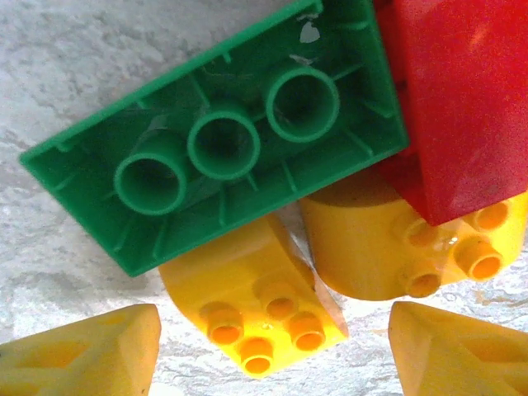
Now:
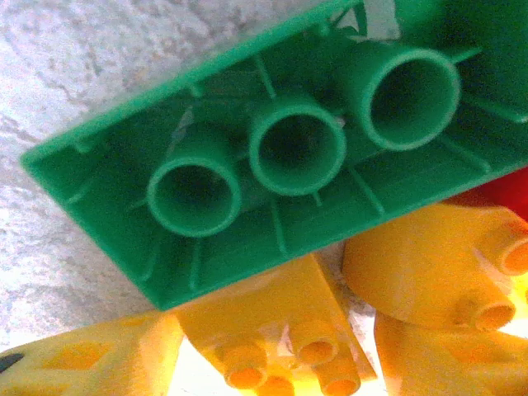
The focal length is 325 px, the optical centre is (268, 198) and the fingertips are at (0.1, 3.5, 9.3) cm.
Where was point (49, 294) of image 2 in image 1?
[45, 280]
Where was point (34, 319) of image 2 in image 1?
[33, 304]
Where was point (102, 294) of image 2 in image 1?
[91, 279]
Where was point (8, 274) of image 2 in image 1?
[11, 263]
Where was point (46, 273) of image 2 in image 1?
[43, 261]
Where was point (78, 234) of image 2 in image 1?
[69, 225]
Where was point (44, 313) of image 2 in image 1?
[42, 297]
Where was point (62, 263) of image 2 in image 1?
[56, 252]
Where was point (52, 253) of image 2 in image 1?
[47, 243]
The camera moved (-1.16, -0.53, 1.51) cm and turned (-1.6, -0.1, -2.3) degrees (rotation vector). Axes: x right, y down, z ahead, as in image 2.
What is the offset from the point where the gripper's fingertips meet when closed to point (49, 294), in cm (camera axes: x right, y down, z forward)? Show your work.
In image 1: (45, 280)
Lens distortion: small
With the camera's turn undone = (45, 280) rotated by (1.6, 0.1, 2.3) degrees = (44, 261)
Shift in y = 261 - 294 = -33 px
Pixels from centre = 261 - 198 = 63 px
Depth = (focal length × move down - pixels from centre × move ahead) / shift = (325 × (-0.53) - 63 × 1.51) / (-33) = (-172.25 - 95.13) / (-33) = -267.38 / (-33) = 8.1 cm
Right of the camera = (x - centre x) × depth / focal length = (49 - 268) × 8.1 / 325 = -5.5 cm
Down from the camera = (y - centre y) × depth / focal length = (294 - 198) × 8.1 / 325 = 2.4 cm
Offset = (right, down, depth) - fingertips = (-5.5, 2.4, 8.1) - (0.1, 3.5, 9.3) = (-5.6, -1.1, -1.2) cm
Between the fingers? no
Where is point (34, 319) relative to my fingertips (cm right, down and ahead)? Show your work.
In image 1: (33, 304)
Lens distortion: small
With the camera's turn undone = (33, 304) rotated by (1.6, 0.1, 2.3) degrees = (32, 285)
Shift in y = 285 - 319 = -34 px
Pixels from centre = 285 - 198 = 87 px
Depth = (focal length × move down - pixels from centre × move ahead) / shift = (325 × (-0.53) - 87 × 1.51) / (-34) = (-172.25 - 131.37) / (-34) = -303.62 / (-34) = 8.9 cm
Right of the camera = (x - centre x) × depth / focal length = (34 - 268) × 8.9 / 325 = -6.4 cm
Down from the camera = (y - centre y) × depth / focal length = (319 - 198) × 8.9 / 325 = 3.3 cm
Offset = (right, down, depth) - fingertips = (-6.4, 3.3, 8.9) - (0.1, 3.5, 9.3) = (-6.5, -0.2, -0.4) cm
Between the fingers? no
